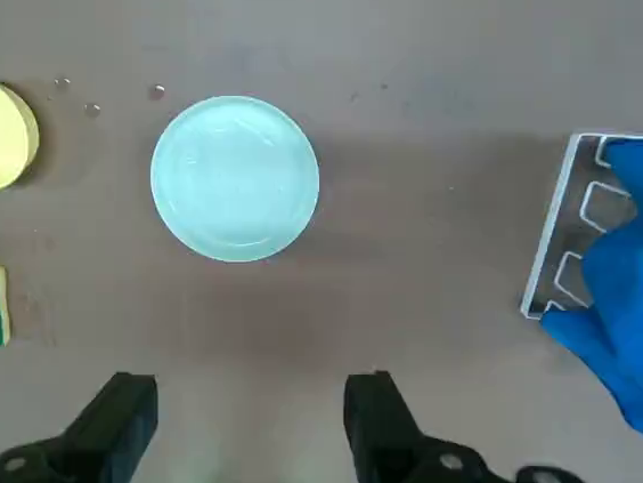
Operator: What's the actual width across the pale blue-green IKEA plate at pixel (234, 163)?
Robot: 184 mm
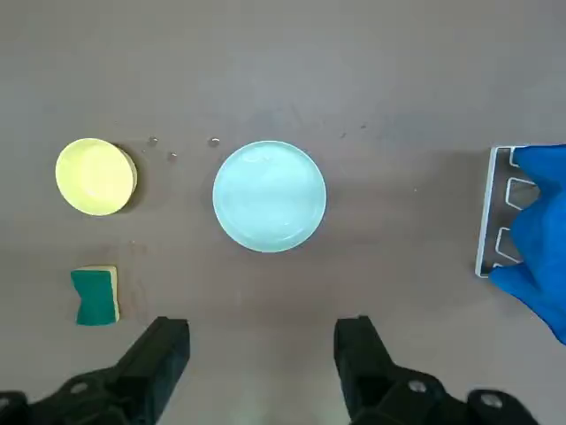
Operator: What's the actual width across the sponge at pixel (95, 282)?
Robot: 63 mm
